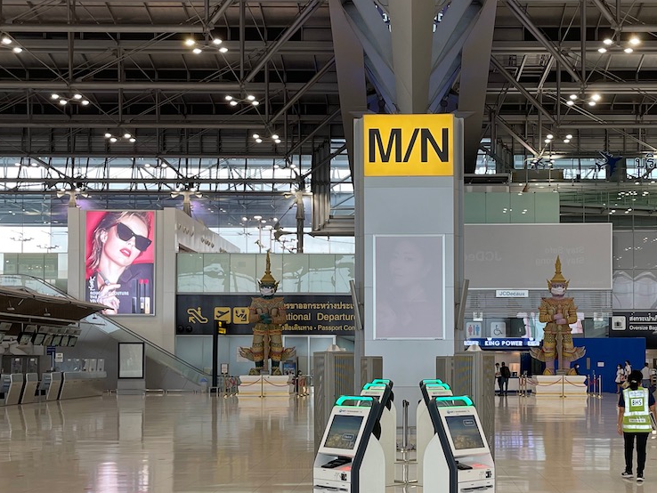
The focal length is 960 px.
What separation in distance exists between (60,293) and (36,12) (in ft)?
65.9

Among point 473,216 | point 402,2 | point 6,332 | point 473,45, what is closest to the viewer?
point 402,2

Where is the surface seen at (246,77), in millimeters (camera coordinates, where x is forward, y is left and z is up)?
(26829, 2201, 4558)

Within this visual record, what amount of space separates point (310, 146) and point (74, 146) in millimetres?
10389

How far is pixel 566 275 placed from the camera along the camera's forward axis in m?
37.6

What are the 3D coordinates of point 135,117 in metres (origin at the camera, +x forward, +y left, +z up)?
(33.76, 6.51, 4.33)

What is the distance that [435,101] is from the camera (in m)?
24.3

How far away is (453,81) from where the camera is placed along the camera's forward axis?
25182 millimetres

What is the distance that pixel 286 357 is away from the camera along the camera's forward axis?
39879 millimetres

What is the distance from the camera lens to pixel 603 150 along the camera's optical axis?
44271mm

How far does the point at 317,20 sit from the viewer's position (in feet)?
92.6

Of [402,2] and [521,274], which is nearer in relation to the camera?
[402,2]

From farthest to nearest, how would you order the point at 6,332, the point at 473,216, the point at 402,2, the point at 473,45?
1. the point at 473,216
2. the point at 6,332
3. the point at 473,45
4. the point at 402,2

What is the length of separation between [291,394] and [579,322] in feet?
44.0

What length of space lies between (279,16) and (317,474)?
2281cm

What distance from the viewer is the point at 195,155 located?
143ft

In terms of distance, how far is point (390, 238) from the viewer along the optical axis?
42.1ft

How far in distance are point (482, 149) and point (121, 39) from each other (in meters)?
19.0

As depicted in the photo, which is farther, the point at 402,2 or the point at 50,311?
the point at 50,311

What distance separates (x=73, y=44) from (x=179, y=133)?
1815 cm

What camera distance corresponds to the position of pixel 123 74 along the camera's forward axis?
29373 millimetres

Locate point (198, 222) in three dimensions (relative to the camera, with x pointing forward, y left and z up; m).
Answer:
(47.79, 6.28, 1.09)

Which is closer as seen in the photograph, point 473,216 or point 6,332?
point 6,332
